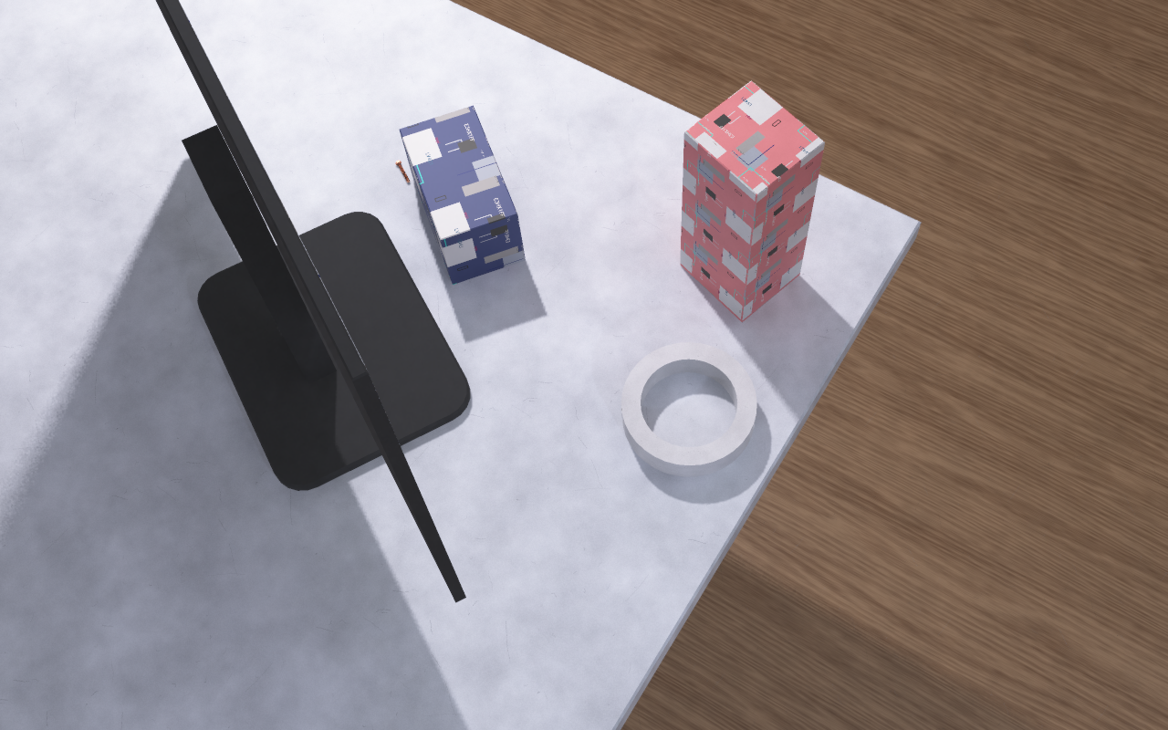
Query: How far off is the box at (747, 199) from whoever took this picture in inches?
Result: 38.0
Query: is the monitor at (367, 297) closer than 100 inches to the camera
Result: Yes
Query: How much distance separates the camera from the surface at (686, 105) in inches?
Result: 83.3
Query: What's the 3D distance the box at (747, 199) to the surface at (686, 105) in inches?
Result: 46.8
Query: Compute the depth of the surface at (312, 375) in camera coordinates. Report lengths in inches.
Result: 43.0
Query: Between the monitor at (367, 297) and the surface at (529, 20), what's the distance in inches?
Result: 46.7
